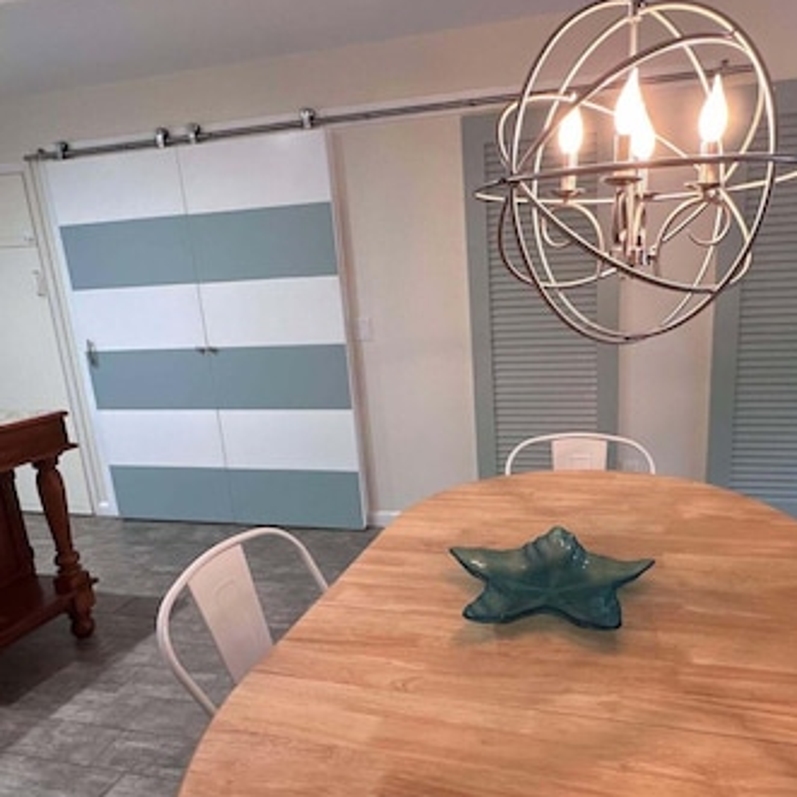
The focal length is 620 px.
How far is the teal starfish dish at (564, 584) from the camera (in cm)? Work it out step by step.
Edges: (449, 553), (654, 564)
Real span ≈ 39.6 cm
Span in pixels = √((654 − 449)² + (564 − 553)²) = 205 px
Depth = focal length × real span ÷ span in pixels = 620 × 39.6 ÷ 205 = 119.8 cm
